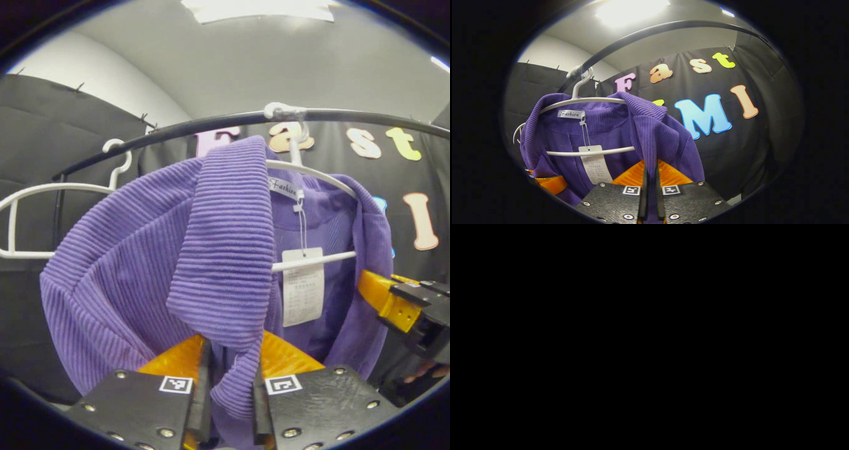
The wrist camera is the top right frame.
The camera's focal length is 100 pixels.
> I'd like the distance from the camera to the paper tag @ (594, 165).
About 12.6 centimetres
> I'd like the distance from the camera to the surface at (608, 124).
About 16.2 centimetres
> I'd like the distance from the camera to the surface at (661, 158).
About 13.6 centimetres
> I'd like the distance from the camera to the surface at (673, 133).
About 13.7 centimetres
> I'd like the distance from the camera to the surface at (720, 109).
About 53.4 centimetres
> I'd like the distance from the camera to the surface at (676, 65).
About 82.2 centimetres
